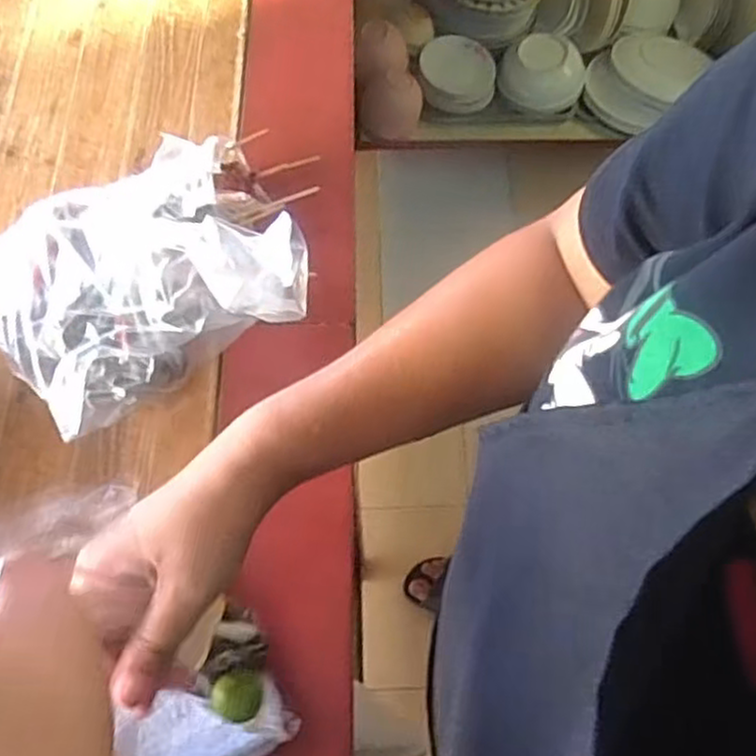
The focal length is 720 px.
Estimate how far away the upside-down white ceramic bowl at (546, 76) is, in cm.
148.1
